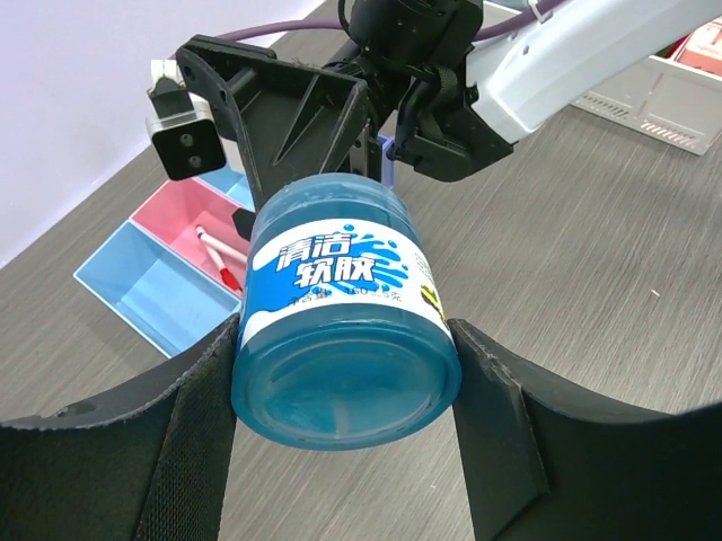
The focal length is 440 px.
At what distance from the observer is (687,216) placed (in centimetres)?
46.9

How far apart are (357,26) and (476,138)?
0.107m

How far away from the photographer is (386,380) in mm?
117

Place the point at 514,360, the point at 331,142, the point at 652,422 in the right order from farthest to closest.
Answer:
1. the point at 331,142
2. the point at 514,360
3. the point at 652,422

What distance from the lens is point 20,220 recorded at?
50.9cm

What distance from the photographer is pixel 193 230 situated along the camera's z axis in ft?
1.676

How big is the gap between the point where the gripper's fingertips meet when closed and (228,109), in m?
0.126

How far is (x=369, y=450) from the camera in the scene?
385 mm

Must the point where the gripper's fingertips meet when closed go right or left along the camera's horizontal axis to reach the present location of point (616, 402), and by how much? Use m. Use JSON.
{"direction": "right", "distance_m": 0.050}

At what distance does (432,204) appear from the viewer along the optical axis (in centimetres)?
50.5

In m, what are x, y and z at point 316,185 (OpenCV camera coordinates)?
(-0.015, -0.029, 0.149)

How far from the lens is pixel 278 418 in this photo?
0.122m

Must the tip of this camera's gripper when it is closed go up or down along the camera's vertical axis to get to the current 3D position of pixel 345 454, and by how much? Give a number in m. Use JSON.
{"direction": "down", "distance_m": 0.141}

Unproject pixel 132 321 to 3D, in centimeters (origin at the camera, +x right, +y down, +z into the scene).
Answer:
(-21.0, 4.5, 40.2)

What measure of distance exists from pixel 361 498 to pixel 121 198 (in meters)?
0.451

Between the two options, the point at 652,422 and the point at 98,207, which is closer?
the point at 652,422

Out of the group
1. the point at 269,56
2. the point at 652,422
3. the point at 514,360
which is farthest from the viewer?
the point at 269,56

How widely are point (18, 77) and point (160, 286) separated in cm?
25.0

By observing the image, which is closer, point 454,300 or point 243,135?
point 243,135

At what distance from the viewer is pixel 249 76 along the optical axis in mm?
214

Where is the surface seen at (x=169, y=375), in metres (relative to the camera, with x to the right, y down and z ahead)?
(-0.041, 0.022, 0.095)

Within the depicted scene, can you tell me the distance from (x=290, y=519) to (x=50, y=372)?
28.9 cm

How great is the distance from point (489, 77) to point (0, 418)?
0.529 metres

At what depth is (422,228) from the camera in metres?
0.491

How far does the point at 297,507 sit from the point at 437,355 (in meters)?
0.320

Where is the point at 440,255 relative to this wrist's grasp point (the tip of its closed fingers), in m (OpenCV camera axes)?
(0.087, -0.037, 0.323)

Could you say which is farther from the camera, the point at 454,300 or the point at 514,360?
the point at 454,300
